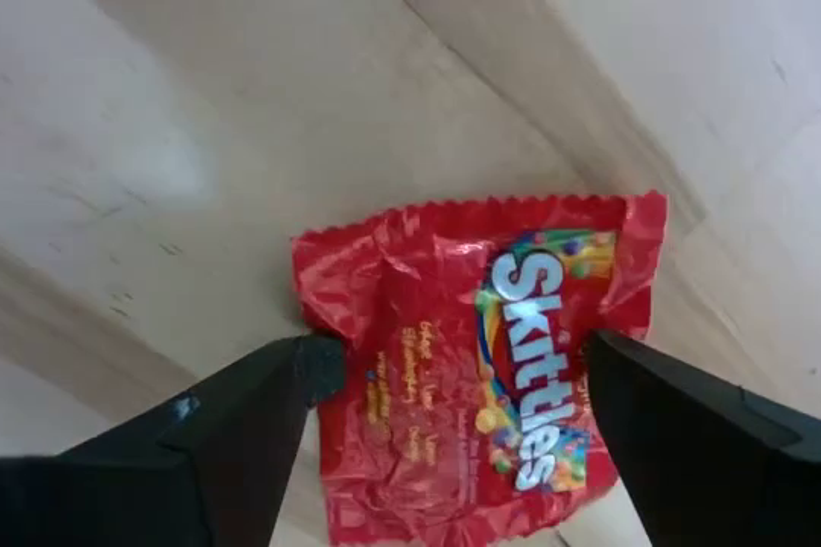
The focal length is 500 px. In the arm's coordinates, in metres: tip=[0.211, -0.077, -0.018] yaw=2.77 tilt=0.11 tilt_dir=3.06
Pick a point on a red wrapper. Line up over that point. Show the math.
Red wrapper: at (462, 290)
Going straight down, the gripper lands at: (460, 354)
Error right in the image ≈ -0.002 m
Error up in the image ≈ 0.019 m
Image right, in the arm's axes = (cos(yaw), sin(yaw)) = (cos(2.77), sin(2.77)) = (-0.932, 0.363)
Image up, in the arm's axes = (-sin(yaw), cos(yaw)) = (-0.363, -0.932)
Move = error right · image right + error up · image up = -0.002 · (-0.932, 0.363) + 0.019 · (-0.363, -0.932) = (-0.005, -0.018) m
New position = tip + move = (0.211, -0.077) + (-0.005, -0.018) = (0.206, -0.095) m
Distance to move = √((-0.005)² + (-0.018)²) = 0.019 m
Lined up already (within 0.02 m)? 0.019 < 0.02, so yes
